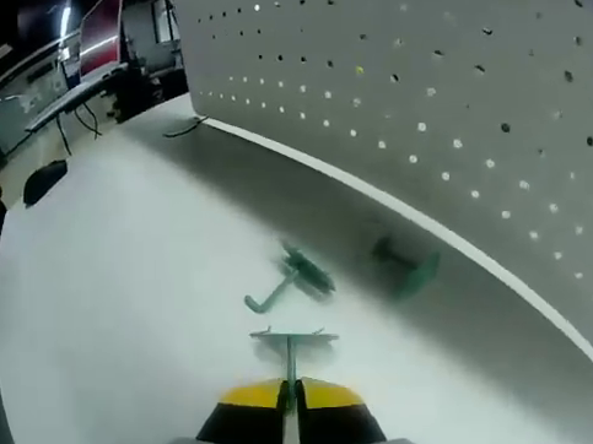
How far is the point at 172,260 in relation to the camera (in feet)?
0.553

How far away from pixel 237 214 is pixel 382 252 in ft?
0.368

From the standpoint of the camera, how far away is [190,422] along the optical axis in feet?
0.306

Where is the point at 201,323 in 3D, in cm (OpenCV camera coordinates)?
(-5.5, 5.8, 13.5)

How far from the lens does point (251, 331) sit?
0.132m

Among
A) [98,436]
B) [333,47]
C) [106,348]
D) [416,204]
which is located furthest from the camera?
[416,204]

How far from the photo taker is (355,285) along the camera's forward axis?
0.153m

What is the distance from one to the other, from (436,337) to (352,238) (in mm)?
88

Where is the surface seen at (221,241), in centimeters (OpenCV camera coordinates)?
(-5.4, 1.3, 18.0)

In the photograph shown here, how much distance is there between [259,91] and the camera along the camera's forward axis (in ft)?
0.766

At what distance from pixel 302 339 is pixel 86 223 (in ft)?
0.789

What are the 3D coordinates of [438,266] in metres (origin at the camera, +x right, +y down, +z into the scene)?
(0.101, 0.029, 0.162)

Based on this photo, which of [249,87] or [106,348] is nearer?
[106,348]

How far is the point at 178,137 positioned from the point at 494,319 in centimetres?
39.1

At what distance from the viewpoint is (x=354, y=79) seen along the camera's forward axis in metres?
0.163

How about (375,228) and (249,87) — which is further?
(249,87)

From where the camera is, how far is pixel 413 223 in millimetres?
191

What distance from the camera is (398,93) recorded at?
5.79 inches

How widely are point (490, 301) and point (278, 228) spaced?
0.165 meters

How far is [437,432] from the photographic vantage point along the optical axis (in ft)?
0.281

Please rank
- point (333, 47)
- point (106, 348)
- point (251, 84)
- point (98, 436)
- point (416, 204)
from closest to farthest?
point (98, 436) → point (106, 348) → point (333, 47) → point (416, 204) → point (251, 84)

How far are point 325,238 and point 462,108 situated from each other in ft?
0.419

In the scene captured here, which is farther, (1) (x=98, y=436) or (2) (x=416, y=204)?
(2) (x=416, y=204)
